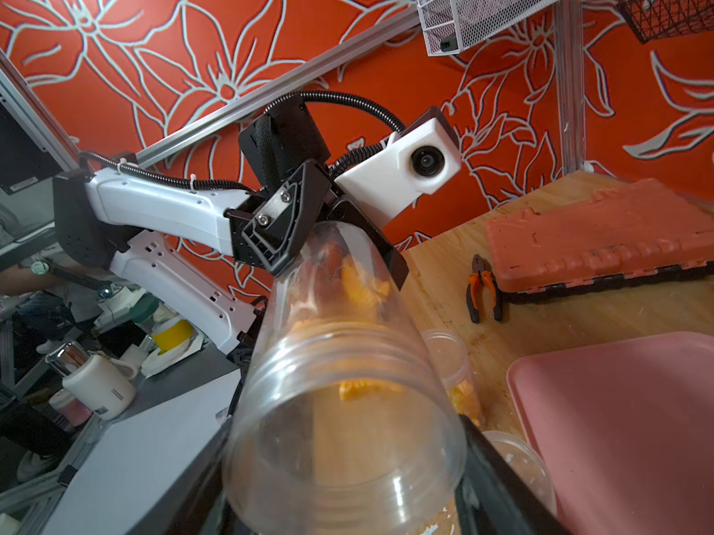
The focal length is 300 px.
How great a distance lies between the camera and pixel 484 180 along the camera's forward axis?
76.3 cm

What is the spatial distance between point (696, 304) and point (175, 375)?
945 millimetres

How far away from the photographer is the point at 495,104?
68.7 centimetres

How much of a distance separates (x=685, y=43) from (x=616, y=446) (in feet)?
1.89

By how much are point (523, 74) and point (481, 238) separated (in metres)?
0.35

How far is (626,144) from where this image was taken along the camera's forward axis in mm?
635

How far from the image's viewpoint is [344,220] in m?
0.20

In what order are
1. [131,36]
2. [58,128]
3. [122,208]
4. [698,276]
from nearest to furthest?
1. [122,208]
2. [698,276]
3. [131,36]
4. [58,128]

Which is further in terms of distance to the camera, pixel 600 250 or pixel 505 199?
pixel 505 199

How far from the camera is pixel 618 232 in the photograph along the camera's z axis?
1.470ft

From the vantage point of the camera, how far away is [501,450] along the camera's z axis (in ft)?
0.79

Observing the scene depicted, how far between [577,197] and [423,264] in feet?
1.15

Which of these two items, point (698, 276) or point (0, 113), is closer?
point (698, 276)

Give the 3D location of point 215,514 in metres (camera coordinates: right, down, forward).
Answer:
(-0.035, 0.056, 0.074)

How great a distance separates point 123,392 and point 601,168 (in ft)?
3.96

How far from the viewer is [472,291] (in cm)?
52.8

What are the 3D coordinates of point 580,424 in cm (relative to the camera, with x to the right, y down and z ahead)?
(23.9, 15.7, 33.3)

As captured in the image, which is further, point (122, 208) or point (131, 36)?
point (131, 36)

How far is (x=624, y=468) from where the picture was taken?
29.3 centimetres

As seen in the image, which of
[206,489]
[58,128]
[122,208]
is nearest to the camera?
[206,489]

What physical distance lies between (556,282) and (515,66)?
19.05 inches

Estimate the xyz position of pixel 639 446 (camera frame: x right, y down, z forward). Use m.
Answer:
(0.271, 0.160, 0.301)

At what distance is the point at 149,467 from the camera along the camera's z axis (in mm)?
525
